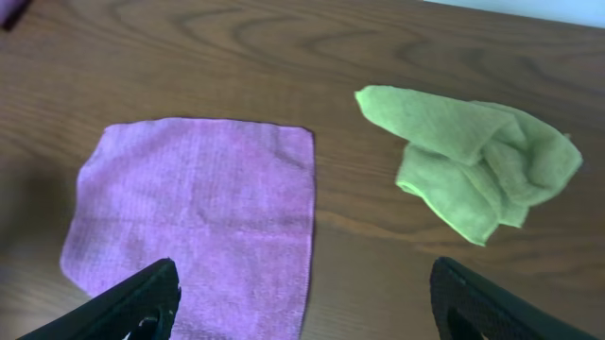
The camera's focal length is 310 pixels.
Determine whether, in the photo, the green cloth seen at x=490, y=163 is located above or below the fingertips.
above

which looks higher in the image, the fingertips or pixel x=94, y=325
the fingertips

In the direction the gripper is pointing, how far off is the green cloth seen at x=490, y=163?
roughly 250 millimetres

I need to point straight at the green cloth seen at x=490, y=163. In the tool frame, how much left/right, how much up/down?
217 millimetres to the right, 69 millimetres down

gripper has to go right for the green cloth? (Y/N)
Y

